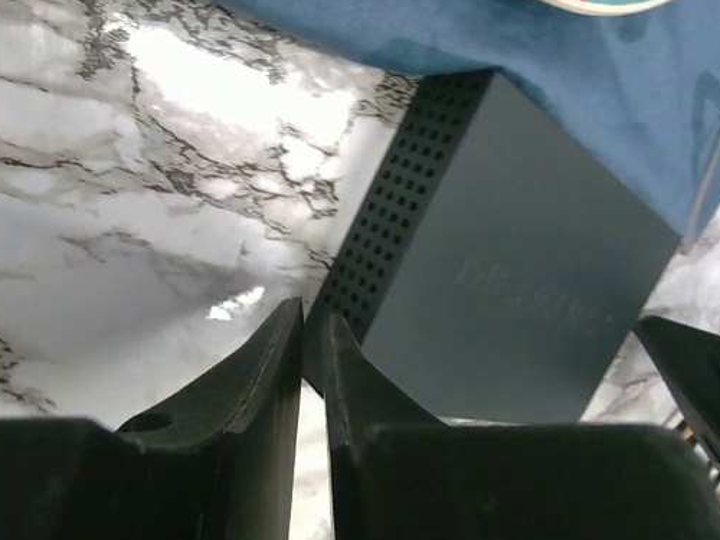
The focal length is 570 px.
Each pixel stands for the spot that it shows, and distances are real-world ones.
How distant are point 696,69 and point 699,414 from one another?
16.5cm

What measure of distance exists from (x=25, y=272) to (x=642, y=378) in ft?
1.18

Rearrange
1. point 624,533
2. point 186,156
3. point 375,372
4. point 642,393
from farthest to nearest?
point 642,393, point 186,156, point 375,372, point 624,533

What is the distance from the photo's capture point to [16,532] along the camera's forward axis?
1.18 inches

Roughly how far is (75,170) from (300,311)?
0.07m

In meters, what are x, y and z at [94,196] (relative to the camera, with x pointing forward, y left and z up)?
(0.120, 0.058, 0.016)

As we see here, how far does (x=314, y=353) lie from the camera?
0.17m

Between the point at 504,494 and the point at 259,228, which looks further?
the point at 259,228

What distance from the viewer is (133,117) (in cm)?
11.8

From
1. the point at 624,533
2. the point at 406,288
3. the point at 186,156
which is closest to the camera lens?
the point at 624,533

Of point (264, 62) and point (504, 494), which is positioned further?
point (264, 62)

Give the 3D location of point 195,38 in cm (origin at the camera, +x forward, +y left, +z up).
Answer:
(12.0, 3.6, 5.1)

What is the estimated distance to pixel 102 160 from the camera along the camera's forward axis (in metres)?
0.12

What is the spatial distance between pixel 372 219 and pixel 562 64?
77 millimetres

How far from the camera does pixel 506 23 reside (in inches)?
6.07

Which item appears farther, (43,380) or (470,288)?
(470,288)

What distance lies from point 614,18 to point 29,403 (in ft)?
0.66

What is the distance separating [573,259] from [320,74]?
0.12 metres

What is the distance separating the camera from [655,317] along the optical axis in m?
0.32

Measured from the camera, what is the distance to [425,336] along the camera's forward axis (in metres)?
0.17

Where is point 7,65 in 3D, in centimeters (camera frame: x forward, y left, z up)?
(10.1, 6.6, 3.9)

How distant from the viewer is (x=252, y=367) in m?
0.10

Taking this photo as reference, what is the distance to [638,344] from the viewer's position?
34.1 cm
